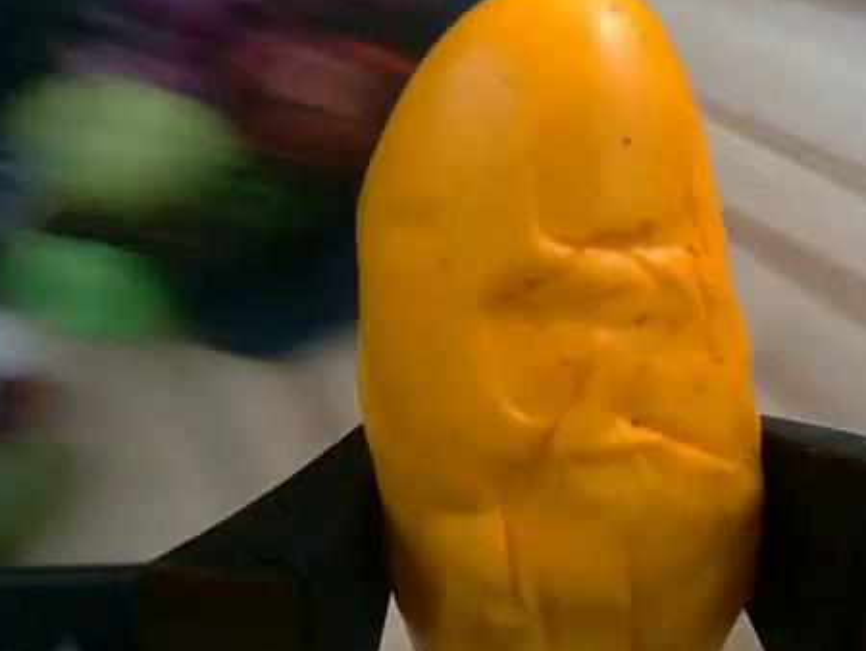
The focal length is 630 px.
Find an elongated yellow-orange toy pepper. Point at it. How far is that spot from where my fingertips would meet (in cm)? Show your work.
Where the fingertips would meet: at (549, 433), depth ≈ 10.9 cm
Elongated yellow-orange toy pepper: at (560, 347), depth ≈ 7.0 cm
Forward = object depth - fingertip depth = 7.0 - 10.9 = -3.9 cm
Right of the fingertips ≈ -0.2 cm
Down from the fingertips ≈ -1.6 cm
Total distance = √(forward² + right² + down²) = √((-3.9)² + (-0.2)² + (-1.6)²) = 4.2 cm
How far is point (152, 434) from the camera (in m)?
0.387
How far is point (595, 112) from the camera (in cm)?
6.8
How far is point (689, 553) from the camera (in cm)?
7.2
